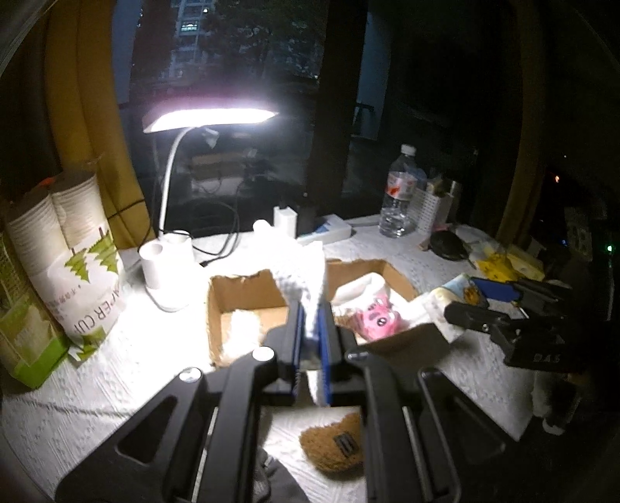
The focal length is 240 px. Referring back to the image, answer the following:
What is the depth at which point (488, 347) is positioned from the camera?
0.286 meters

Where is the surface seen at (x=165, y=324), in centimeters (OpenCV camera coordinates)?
(-19.9, 10.4, 27.5)

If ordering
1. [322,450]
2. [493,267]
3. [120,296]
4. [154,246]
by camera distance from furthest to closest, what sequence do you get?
[493,267], [154,246], [120,296], [322,450]

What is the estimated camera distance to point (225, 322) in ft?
0.968

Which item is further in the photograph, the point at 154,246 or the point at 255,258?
the point at 255,258

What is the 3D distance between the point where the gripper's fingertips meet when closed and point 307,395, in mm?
164

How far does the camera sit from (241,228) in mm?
504

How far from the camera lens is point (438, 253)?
1.613ft

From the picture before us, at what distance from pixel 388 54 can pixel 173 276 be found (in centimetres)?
75.8

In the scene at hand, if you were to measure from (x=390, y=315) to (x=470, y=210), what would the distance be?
1081 mm

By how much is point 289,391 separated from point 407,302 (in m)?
0.276

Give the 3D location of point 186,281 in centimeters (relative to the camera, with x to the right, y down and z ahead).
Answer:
(-19.3, 5.1, 33.9)

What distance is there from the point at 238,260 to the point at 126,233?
0.241m

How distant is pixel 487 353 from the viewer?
0.277 metres

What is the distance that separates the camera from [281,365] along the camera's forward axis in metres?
0.076

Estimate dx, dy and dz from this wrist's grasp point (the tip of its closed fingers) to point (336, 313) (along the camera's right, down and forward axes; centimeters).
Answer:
(3.6, 4.7, 16.4)

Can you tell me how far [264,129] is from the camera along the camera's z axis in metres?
0.459

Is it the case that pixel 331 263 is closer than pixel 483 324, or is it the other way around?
pixel 483 324

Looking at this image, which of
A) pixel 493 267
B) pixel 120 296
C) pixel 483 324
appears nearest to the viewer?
pixel 483 324

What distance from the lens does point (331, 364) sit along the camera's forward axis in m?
0.074

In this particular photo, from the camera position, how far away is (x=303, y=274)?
13.4 centimetres

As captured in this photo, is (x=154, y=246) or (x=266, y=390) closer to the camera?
(x=266, y=390)

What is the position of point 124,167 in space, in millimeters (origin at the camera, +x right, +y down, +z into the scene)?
(-312, -139, 295)

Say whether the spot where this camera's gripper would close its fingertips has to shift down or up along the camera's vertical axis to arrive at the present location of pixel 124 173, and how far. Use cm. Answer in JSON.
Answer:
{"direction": "up", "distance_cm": 16.5}

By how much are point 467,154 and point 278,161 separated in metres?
0.869

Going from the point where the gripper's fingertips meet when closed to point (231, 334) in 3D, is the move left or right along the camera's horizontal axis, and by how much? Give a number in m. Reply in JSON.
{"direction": "left", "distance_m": 0.086}

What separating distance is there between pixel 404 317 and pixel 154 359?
321mm
